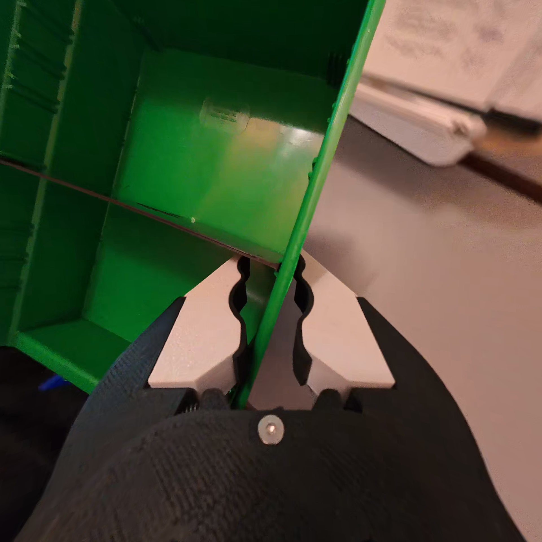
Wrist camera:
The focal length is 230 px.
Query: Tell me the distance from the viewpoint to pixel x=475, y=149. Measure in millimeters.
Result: 289 mm
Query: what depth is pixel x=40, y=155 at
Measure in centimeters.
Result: 16.1 cm
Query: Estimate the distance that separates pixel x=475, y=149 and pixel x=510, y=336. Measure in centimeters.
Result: 22.9 cm
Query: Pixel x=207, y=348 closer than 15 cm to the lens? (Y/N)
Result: Y
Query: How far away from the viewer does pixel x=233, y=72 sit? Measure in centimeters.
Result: 17.9 cm
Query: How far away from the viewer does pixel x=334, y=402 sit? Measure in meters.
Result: 0.058 m
